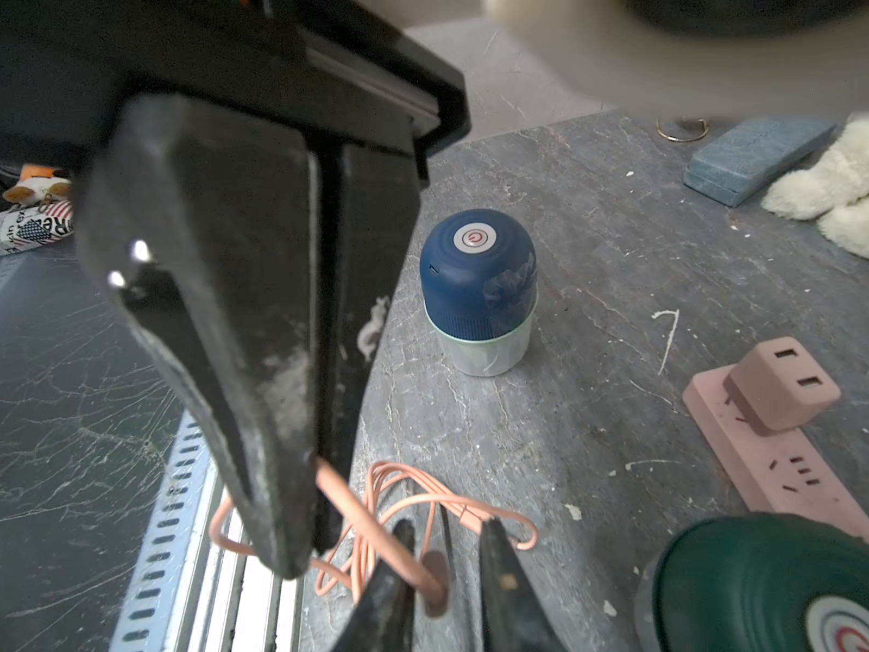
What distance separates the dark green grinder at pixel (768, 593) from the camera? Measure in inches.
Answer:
5.1 inches.
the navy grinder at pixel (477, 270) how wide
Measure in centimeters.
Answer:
8.0 centimeters.
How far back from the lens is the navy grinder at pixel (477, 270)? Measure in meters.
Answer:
0.235 meters.
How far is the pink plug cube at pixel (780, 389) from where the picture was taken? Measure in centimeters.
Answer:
20.9 centimeters.
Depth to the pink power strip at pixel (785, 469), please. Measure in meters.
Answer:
0.222 meters.
